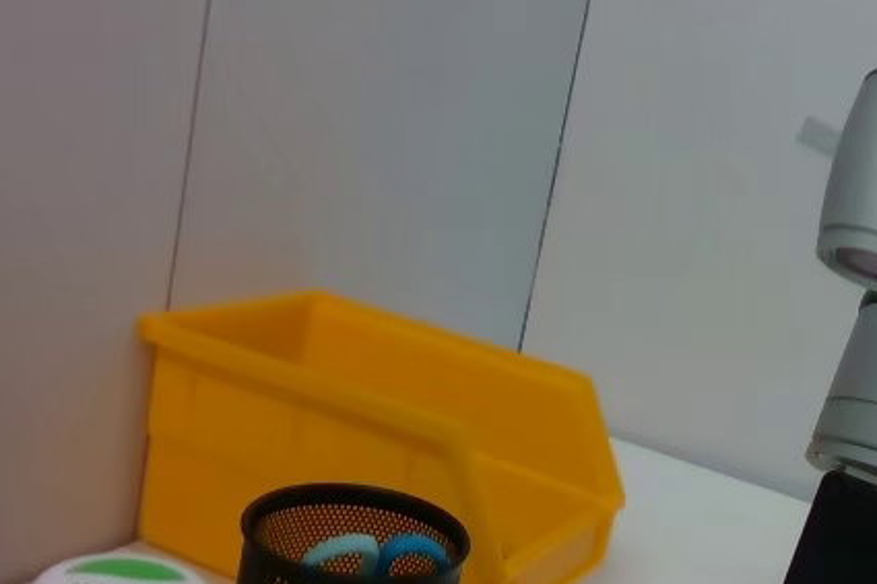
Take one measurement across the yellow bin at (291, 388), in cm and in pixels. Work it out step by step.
Real size ≈ 23.6 cm
Edges: (153, 396), (607, 536)
Apparent size = sqrt((607 - 153)^2 + (536 - 396)^2) = 475 px
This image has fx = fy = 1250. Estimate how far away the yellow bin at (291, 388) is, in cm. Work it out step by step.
Distance = focal length * real size / apparent size = 1250 * 23.6 / 475 = 62.1 cm
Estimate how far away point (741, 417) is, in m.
0.948
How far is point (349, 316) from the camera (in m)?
0.714
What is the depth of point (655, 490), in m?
0.882
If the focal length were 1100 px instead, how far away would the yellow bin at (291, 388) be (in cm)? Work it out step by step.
Distance = focal length * real size / apparent size = 1100 * 23.6 / 475 = 54.7 cm
